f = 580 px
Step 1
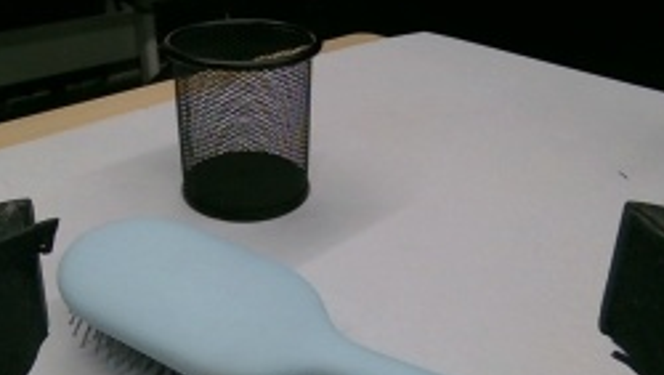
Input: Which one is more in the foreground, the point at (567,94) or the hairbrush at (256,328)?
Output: The hairbrush at (256,328).
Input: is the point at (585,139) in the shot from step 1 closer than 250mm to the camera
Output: No.
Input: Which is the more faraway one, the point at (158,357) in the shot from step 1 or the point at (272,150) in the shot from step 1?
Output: The point at (272,150) in the shot from step 1.
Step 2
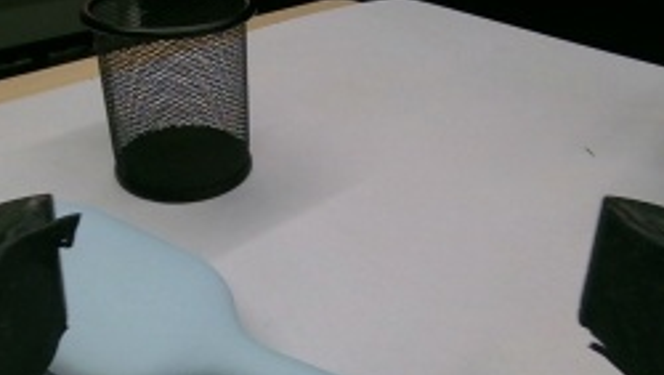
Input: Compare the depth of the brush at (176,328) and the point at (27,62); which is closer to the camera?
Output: The brush at (176,328).
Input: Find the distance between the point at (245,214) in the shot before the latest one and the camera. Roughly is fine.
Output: 344mm.
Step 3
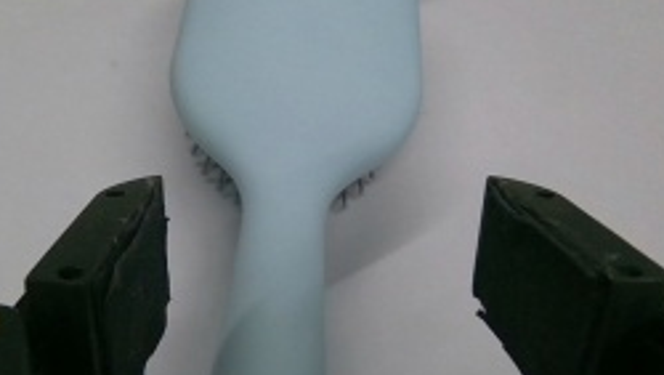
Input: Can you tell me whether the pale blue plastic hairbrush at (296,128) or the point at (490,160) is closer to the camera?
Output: The pale blue plastic hairbrush at (296,128).
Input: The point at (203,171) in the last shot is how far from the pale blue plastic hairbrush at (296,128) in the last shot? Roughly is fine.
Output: 44mm.
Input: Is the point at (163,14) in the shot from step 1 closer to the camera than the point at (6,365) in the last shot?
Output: No.
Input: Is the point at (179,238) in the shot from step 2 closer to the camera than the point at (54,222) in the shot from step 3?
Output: No.
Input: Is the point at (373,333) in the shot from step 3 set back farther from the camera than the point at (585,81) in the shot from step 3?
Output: No.
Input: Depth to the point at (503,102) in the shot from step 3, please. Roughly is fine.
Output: 218mm.
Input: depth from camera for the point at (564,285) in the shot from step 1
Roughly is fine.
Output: 311mm.
